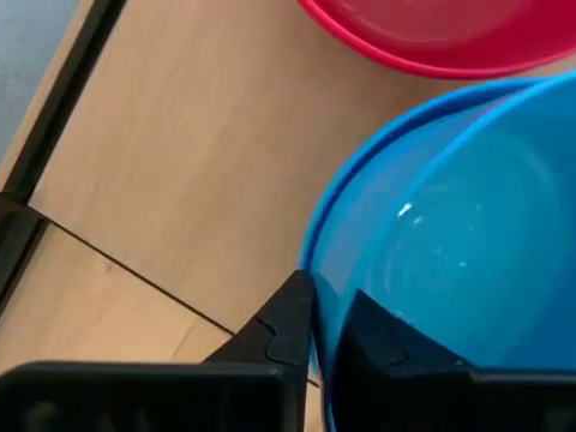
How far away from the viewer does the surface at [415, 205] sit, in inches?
Maybe 4.9 in.
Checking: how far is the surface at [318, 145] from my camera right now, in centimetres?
Roughly 20.2 cm from the viewpoint.
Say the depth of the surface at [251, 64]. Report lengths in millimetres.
Looks like 196 mm.
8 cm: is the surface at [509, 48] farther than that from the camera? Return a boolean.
true
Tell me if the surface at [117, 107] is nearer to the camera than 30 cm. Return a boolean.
true
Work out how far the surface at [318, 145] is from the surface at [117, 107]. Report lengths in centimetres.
approx 10.7 cm
